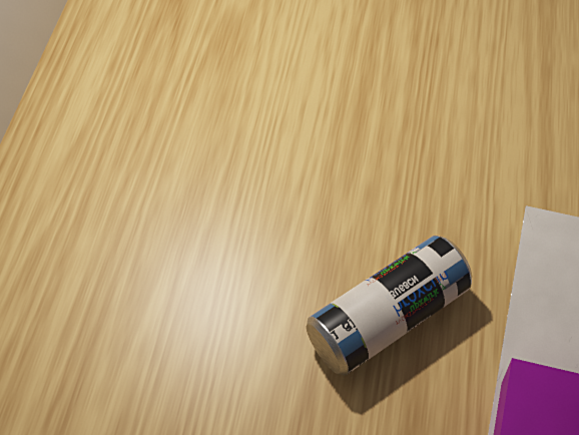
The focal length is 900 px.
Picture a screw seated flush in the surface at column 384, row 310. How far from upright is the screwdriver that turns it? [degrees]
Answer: 24
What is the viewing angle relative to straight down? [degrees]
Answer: 33
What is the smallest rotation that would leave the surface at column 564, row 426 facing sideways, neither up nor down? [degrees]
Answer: 90
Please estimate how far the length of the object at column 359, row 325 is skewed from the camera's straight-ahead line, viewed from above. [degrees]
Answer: 58
